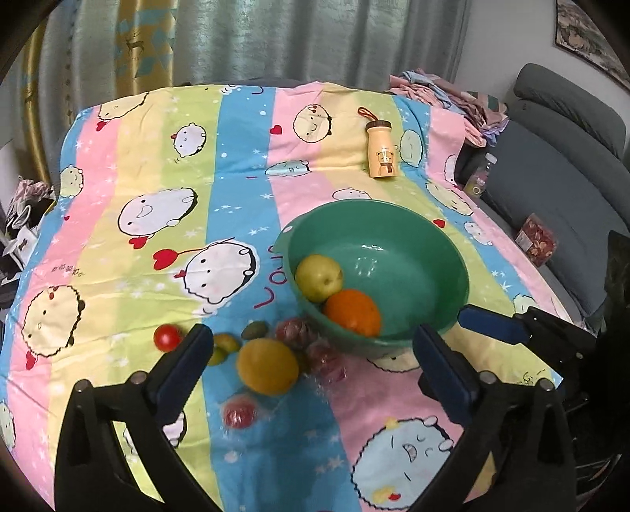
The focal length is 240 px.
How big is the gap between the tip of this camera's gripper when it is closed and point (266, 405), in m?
0.128

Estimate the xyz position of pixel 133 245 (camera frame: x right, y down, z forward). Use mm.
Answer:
(-293, -20, 307)

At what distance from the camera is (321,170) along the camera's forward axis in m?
0.564

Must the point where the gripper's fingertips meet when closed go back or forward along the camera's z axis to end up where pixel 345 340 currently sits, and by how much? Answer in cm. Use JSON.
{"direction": "forward", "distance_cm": 6.6}

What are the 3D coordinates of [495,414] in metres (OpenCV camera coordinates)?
(0.054, 0.047, 0.045)

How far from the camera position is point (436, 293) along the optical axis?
0.290 m

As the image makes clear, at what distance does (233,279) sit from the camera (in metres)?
0.295

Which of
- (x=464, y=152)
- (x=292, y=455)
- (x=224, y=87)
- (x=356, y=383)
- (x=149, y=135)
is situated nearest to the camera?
(x=292, y=455)

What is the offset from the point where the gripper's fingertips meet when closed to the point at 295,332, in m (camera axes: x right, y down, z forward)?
(-0.020, 0.039, 0.097)

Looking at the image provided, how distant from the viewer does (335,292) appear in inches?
10.15

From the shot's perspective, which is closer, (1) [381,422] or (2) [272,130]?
(1) [381,422]

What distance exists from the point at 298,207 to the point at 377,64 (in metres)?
0.972

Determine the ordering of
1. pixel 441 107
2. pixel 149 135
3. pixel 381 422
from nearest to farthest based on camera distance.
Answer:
pixel 381 422
pixel 149 135
pixel 441 107

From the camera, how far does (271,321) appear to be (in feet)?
0.858

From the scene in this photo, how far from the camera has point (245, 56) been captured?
2.103ft

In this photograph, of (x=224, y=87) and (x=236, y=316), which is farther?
(x=224, y=87)

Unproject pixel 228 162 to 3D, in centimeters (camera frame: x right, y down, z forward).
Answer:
(-19.6, -21.3, 48.7)

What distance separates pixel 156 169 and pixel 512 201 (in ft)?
3.195

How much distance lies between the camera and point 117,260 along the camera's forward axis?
280mm

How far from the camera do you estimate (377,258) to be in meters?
0.342

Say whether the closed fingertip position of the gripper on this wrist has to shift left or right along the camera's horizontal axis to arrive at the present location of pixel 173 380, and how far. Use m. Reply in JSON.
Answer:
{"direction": "left", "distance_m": 0.050}

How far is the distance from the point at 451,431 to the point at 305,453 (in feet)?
0.504

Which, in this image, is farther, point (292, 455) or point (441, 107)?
point (441, 107)

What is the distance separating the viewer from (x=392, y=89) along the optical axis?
639 mm

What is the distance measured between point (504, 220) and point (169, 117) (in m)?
0.973

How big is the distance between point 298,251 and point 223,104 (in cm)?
40.5

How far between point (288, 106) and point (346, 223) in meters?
0.349
